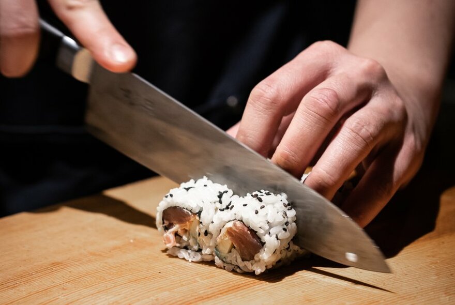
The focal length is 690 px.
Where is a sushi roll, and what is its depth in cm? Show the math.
Pixel: (254, 232)
Edges: (214, 249), (294, 218)
Span in the image = √((294 - 214)² + (249 - 218)²) = 86 px
True span ≈ 4.3 cm
Depth = focal length · true span / span in the image = 690 · 4.3 / 86 = 34.5 cm
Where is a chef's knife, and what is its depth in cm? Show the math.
Pixel: (203, 152)
Edges: (43, 46), (389, 271)
Span in the image = √((389 - 43)² + (271 - 46)²) = 413 px
True span ≈ 22.2 cm
Depth = focal length · true span / span in the image = 690 · 22.2 / 413 = 37.1 cm
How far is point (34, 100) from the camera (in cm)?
48.4
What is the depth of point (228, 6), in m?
0.491
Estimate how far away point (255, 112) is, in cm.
35.4
